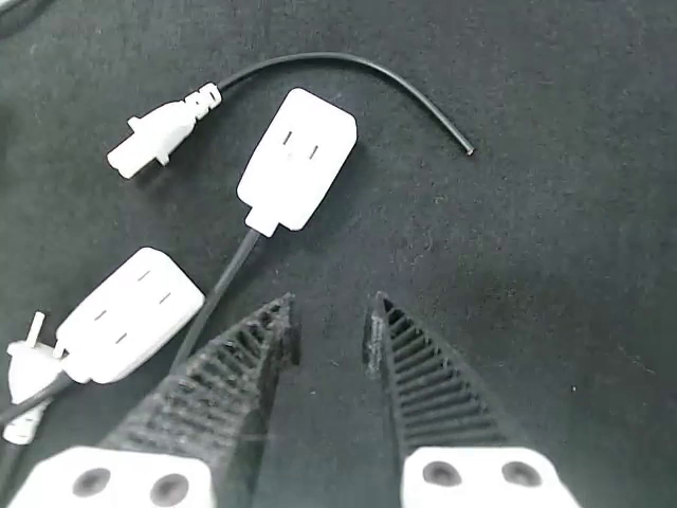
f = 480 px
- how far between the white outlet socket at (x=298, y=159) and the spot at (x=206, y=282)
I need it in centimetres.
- About 6.4cm, straight-line.
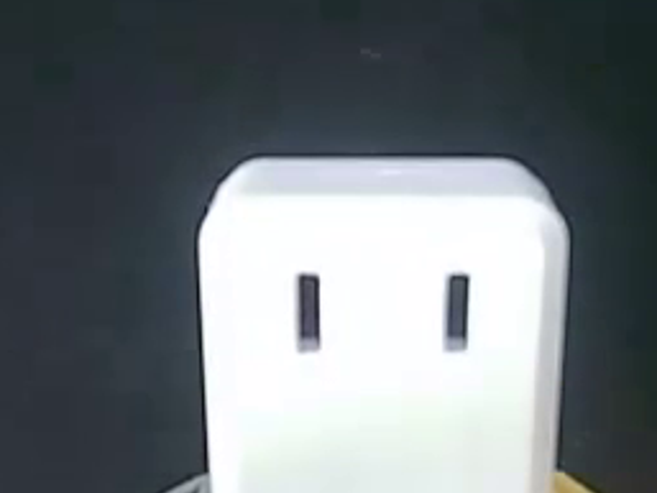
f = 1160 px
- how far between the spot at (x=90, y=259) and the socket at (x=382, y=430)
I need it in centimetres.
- About 11.9cm, straight-line.
